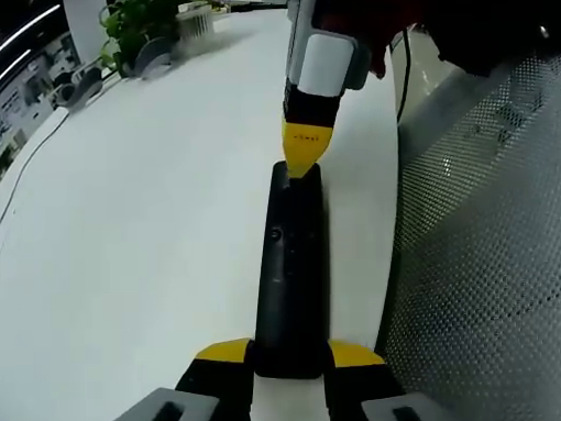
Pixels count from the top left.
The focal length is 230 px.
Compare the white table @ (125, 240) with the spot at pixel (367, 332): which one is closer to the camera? the spot at pixel (367, 332)
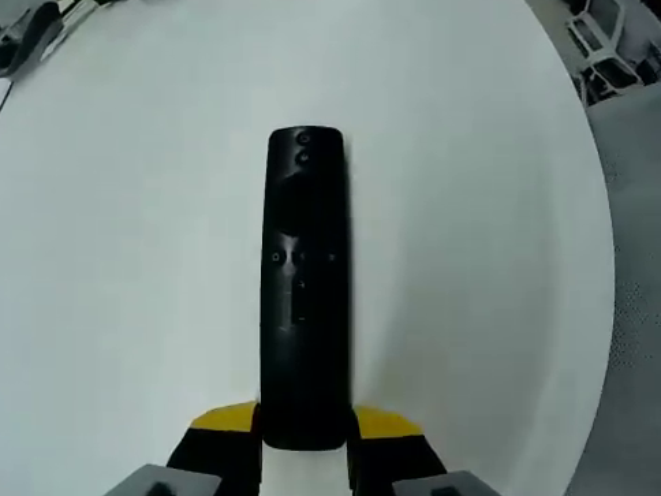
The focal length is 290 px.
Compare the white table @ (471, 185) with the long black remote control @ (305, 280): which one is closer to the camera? the long black remote control
